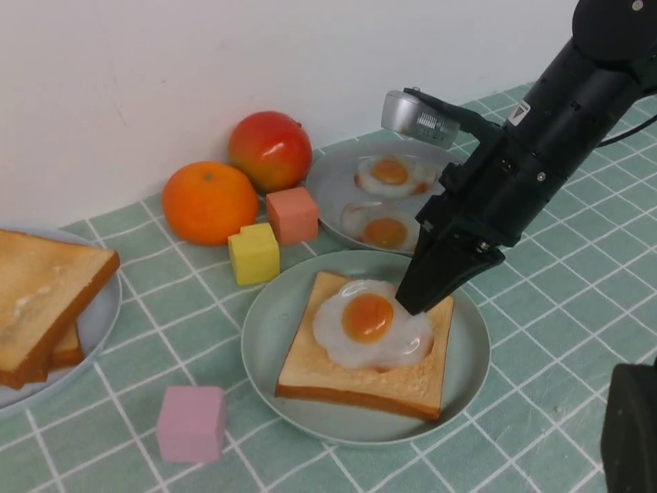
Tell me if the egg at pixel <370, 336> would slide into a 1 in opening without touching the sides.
Nope.
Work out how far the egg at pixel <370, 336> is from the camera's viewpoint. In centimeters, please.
43.7 cm.
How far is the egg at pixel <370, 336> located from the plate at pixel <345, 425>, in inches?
2.5 in.
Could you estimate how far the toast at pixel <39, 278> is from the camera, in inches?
16.9 in.
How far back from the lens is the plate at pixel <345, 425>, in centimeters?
41.4 cm.
